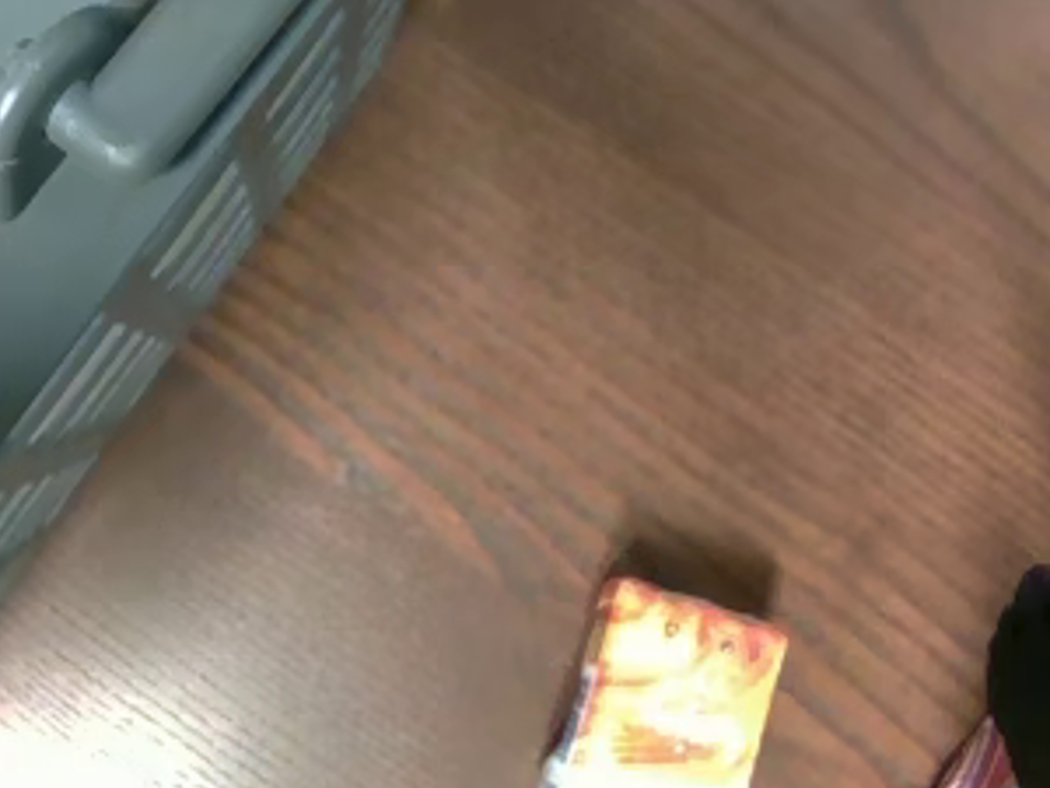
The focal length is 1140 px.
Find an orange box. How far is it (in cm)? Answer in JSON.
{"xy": [666, 712], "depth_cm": 32.5}
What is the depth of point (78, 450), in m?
0.295
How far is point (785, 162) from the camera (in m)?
0.393
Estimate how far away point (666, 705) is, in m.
0.326
